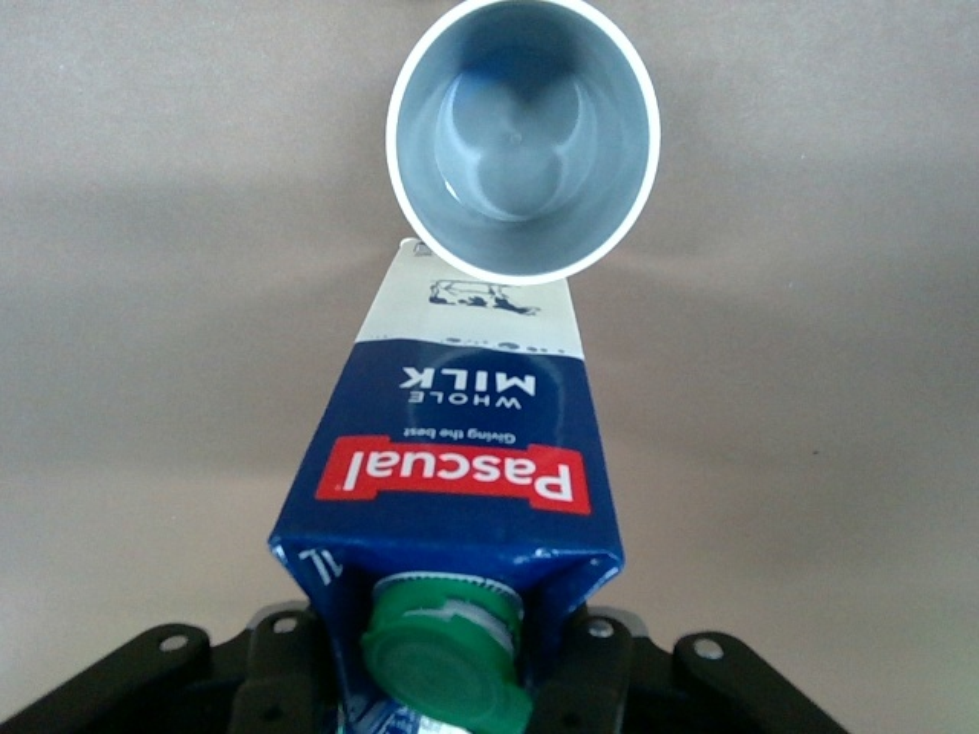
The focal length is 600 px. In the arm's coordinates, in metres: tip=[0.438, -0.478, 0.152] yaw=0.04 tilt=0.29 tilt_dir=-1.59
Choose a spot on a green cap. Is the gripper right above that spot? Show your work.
Green cap: pixel (439, 643)
Spot straight below the gripper: (478, 380)
Gap right in the image ≈ 0.001 m
Gap up in the image ≈ 0.037 m, ignoring height (the point only appears below the landing spot because of the viewpoint)
Image right, in the arm's axes = (cos(yaw), sin(yaw)) = (cos(0.04), sin(0.04)) = (0.999, 0.040)
Image up, in the arm's axes = (-sin(yaw), cos(yaw)) = (-0.040, 0.999)
Move = gap right × image right + gap up × image up = 0.001 × (0.999, 0.040) + 0.037 × (-0.040, 0.999) = (0.000, 0.037) m
New position = tip + move = (0.438, -0.478) + (0.000, 0.037) = (0.438, -0.441) m
Distance to move = √(0.000² + 0.037²) = 0.037 m
Lined up (within 0.02 m)? 0.037 ≥ 0.02, so no
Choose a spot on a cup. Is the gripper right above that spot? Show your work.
Cup: pixel (525, 115)
Spot straight below the gripper: (478, 380)
Gap right in the image ≈ 0.023 m
Gap up in the image ≈ 0.127 m
Image right, in the arm's axes = (cos(yaw), sin(yaw)) = (cos(0.04), sin(0.04)) = (0.999, 0.040)
Image up, in the arm's axes = (-sin(yaw), cos(yaw)) = (-0.040, 0.999)
Move = gap right × image right + gap up × image up = 0.023 × (0.999, 0.040) + 0.127 × (-0.040, 0.999) = (0.018, 0.128) m
New position = tip + move = (0.438, -0.478) + (0.018, 0.128) = (0.456, -0.350) m
Distance to move = √(0.018² + 0.128²) = 0.129 m
Lined up (within 0.02 m)? 0.129 ≥ 0.02, so no
